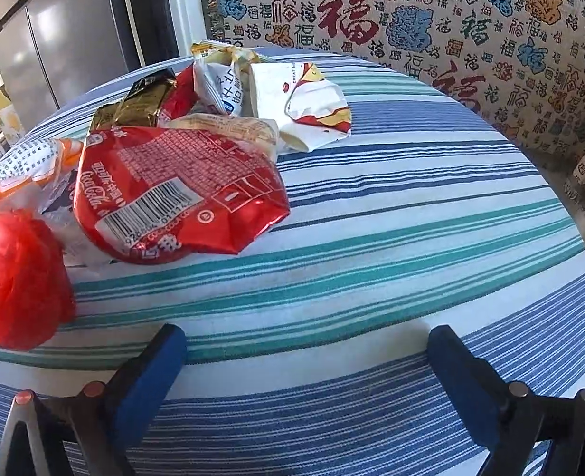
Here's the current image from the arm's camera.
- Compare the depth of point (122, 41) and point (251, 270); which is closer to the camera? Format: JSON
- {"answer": "point (251, 270)"}
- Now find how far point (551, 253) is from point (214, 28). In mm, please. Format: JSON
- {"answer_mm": 663}
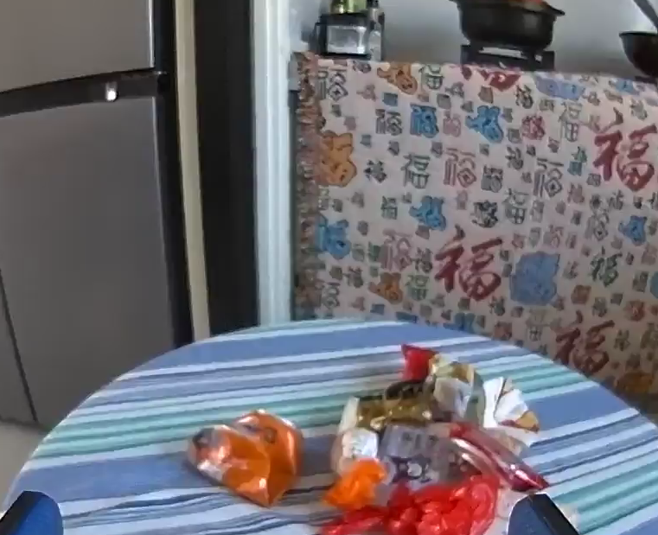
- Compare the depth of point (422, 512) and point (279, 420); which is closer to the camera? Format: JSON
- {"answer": "point (422, 512)"}
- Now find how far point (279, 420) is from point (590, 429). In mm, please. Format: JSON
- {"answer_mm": 343}
